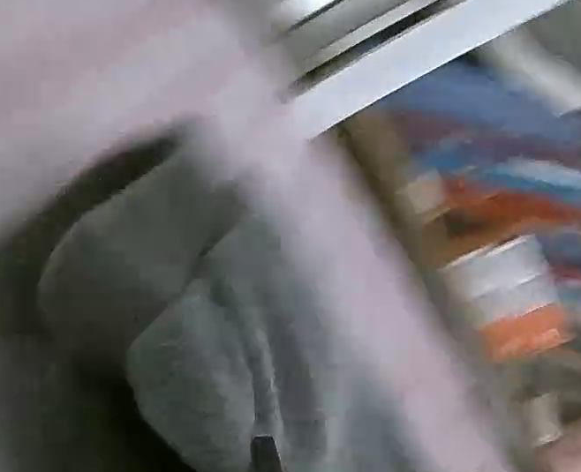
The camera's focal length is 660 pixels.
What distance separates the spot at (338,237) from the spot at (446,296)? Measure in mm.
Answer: 236 mm
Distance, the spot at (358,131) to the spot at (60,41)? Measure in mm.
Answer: 373 mm
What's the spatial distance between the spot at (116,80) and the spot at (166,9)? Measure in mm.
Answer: 125 mm
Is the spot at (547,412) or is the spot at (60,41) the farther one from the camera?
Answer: the spot at (547,412)
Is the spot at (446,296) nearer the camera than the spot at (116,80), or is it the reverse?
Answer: the spot at (116,80)
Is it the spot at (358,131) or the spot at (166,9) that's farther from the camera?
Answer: the spot at (358,131)
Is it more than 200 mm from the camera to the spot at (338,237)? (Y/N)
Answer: Y
